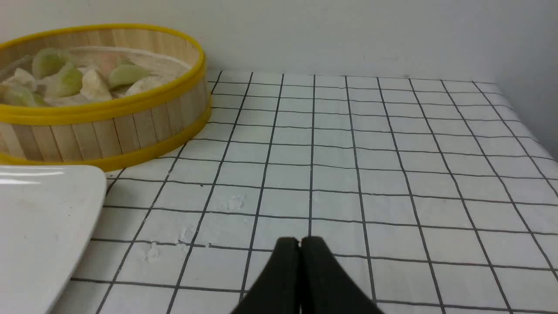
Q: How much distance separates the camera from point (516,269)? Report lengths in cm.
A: 11.4
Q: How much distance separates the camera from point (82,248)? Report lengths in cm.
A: 29.2
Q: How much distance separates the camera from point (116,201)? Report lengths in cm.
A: 36.6
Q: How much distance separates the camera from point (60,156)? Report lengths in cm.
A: 38.0
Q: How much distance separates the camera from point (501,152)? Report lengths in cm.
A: 45.1
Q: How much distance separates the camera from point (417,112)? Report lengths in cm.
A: 52.3
